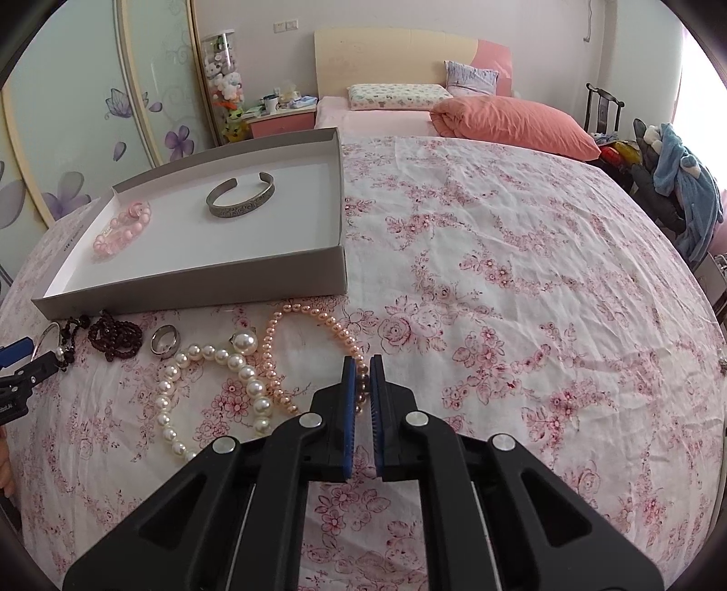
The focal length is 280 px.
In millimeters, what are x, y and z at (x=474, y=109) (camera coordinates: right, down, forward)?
(425, -704, 834)

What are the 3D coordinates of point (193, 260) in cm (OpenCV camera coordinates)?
(-12.7, -2.6, 18.3)

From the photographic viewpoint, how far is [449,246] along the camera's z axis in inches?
7.18

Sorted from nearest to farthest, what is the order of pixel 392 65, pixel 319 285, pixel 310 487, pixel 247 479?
pixel 247 479, pixel 310 487, pixel 319 285, pixel 392 65

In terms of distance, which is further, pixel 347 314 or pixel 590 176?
pixel 590 176

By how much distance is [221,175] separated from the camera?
26.8 centimetres

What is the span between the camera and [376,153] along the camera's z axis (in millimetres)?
287

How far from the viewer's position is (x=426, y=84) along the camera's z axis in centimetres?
152.9

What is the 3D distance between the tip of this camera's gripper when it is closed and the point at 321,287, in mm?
51

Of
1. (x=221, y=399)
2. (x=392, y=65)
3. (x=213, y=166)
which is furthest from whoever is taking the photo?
(x=392, y=65)

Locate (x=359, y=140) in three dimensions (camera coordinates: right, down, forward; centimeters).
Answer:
(-0.5, -19.5, 31.8)

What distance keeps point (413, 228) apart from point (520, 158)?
24.6cm

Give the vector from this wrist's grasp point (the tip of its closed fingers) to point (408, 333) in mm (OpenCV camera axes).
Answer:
(22, -17, 12)

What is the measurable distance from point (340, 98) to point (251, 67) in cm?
75.6

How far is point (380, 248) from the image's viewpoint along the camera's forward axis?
183mm

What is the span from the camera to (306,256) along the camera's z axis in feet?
0.43

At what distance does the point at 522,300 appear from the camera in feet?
0.49

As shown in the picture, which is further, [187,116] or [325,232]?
[187,116]

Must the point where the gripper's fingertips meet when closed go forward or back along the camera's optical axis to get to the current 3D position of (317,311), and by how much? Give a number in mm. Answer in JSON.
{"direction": "forward", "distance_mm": 19}

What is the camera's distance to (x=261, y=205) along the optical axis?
0.22m

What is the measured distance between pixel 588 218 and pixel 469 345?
22.1 centimetres

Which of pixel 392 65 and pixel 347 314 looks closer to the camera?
pixel 347 314

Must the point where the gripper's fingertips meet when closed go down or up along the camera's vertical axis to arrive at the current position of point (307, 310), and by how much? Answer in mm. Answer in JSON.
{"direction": "up", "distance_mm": 28}

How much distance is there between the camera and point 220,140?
1815mm

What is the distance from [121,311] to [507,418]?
249mm

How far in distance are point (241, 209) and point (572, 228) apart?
29.5cm

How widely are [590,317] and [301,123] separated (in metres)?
1.90
